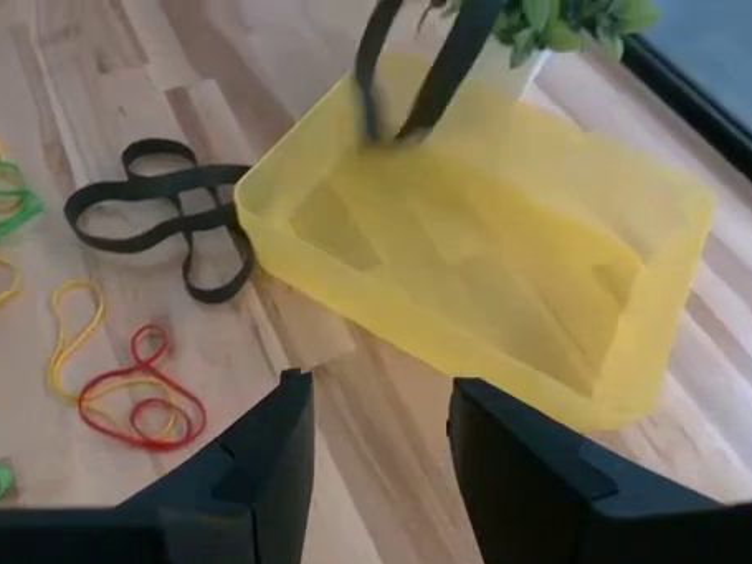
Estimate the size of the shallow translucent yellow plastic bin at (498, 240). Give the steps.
Real size ~ 26.1 cm
Opposite edges: (279, 142), (676, 323)
Apparent size = sqrt((676 - 279)**2 + (323 - 142)**2) = 436 px
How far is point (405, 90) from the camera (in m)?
0.429
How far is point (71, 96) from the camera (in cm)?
44.4
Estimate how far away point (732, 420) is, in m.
0.338
